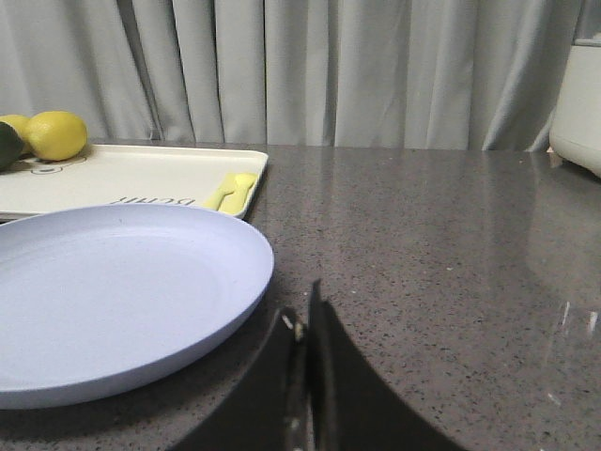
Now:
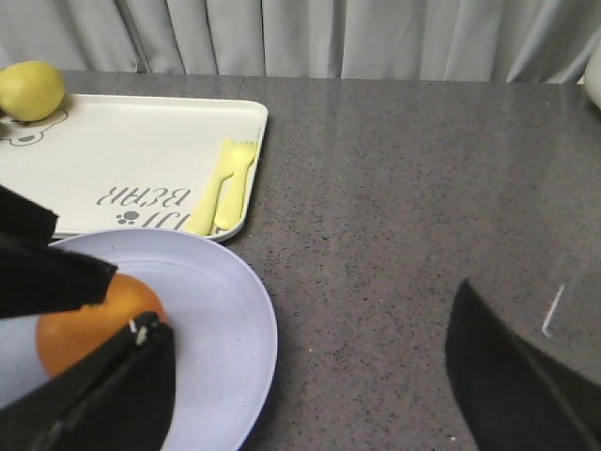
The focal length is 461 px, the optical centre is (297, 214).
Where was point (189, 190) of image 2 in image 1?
[193, 200]
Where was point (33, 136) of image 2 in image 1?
[53, 169]
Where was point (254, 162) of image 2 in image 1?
[254, 184]
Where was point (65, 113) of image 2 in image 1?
[84, 158]
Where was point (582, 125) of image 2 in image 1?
[553, 174]
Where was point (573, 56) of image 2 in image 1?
[538, 129]
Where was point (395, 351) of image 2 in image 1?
[388, 296]
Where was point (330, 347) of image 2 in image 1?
[324, 292]
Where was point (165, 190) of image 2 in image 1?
[172, 199]
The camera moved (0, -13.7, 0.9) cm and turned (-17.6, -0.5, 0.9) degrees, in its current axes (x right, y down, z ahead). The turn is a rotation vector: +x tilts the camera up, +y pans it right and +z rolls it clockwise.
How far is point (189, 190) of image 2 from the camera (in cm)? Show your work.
Match in image 1: (193, 200)
Lens distortion: small
Without the rotation = (193, 200) rotated by (17.6, 0.5, -0.9) degrees = (190, 54)
Disparity in y = 54 − 190 = -136 px
Pixels from centre = 54 − 214 = -160 px
Depth = (focal length × move down − pixels from centre × move ahead) ÷ disparity = (461 × (-13.7) − (-160) × 0.9) ÷ (-136) = (-6315.7 − (-144)) ÷ (-136) = -6171.7 ÷ (-136) = 45.4 cm
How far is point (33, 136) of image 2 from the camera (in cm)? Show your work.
Match in image 1: (53, 169)
Lens distortion: small
Without the rotation = (53, 169) rotated by (17.6, 0.5, -0.9) degrees = (37, 22)
Disparity in y = 22 − 136 = -114 px
Pixels from centre = 22 − 214 = -192 px
Depth = (focal length × move down − pixels from centre × move ahead) ÷ disparity = (461 × (-13.7) − (-192) × 0.9) ÷ (-114) = (-6315.7 − (-172.8)) ÷ (-114) = -6142.9 ÷ (-114) = 53.9 cm
